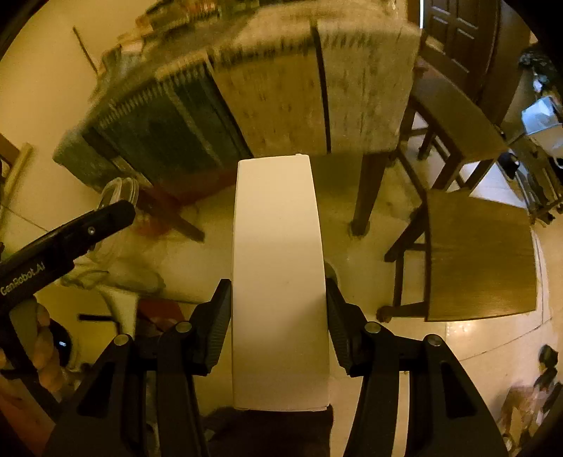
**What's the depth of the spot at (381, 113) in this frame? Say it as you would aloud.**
twenty-four centimetres

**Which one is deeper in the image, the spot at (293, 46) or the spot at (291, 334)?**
the spot at (293, 46)

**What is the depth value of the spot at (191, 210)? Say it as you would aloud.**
ninety-seven centimetres

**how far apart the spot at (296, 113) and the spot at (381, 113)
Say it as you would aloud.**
twelve centimetres

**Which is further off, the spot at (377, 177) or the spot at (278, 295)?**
the spot at (377, 177)

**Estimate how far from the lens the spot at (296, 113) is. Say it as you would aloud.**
twenty-six centimetres

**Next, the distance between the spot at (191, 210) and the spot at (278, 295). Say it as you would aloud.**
ninety-seven centimetres

